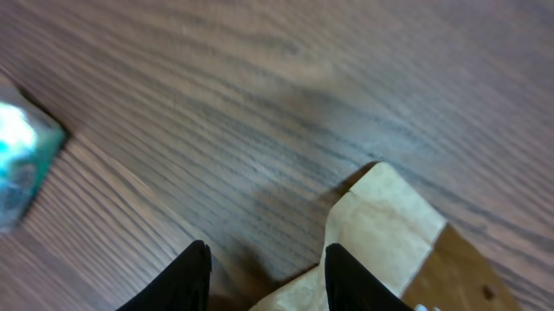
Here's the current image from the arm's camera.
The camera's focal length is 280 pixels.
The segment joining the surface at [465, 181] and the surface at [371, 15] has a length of 0.10 m.
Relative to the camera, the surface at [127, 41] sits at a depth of 0.17 m.
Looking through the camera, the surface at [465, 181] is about 0.15 m away.
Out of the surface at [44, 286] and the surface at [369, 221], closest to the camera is the surface at [369, 221].
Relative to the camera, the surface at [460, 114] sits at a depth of 0.15 m.
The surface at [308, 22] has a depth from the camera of 0.16 m.
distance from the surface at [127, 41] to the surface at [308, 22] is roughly 0.11 m
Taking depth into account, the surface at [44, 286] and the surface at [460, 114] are 0.27 m apart.
